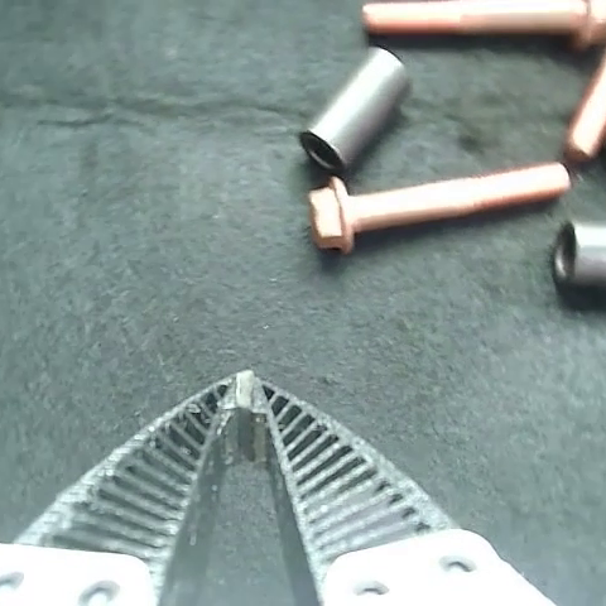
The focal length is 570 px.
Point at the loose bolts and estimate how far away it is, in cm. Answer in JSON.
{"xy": [446, 203], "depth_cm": 15.6}
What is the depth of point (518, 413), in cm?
14.9
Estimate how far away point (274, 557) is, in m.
0.14
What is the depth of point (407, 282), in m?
0.16
